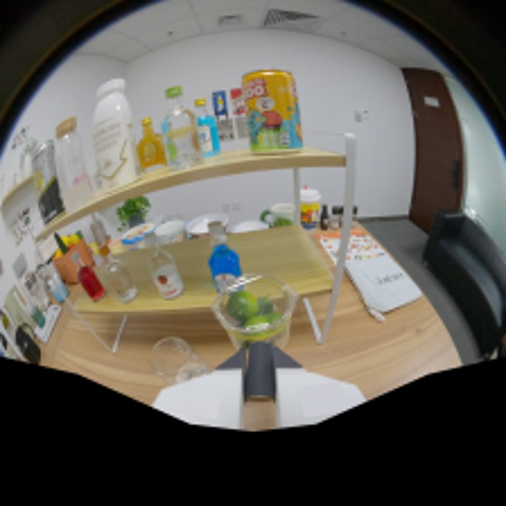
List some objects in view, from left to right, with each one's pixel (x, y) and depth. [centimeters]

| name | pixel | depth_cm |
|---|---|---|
| red liquid bottle | [86, 276] | 24.5 |
| clear glass bottle | [118, 276] | 24.2 |
| yellow liquid bottle | [150, 150] | 24.4 |
| clear glass bottle | [161, 265] | 23.7 |
| clear drinking glass | [172, 358] | 25.5 |
| clear glass bottle | [179, 125] | 14.8 |
| blue liquid bottle | [208, 138] | 24.0 |
| blue liquid bottle | [224, 267] | 23.8 |
| yellow beverage can | [269, 96] | 13.2 |
| wooden two-tier shelf | [288, 254] | 33.0 |

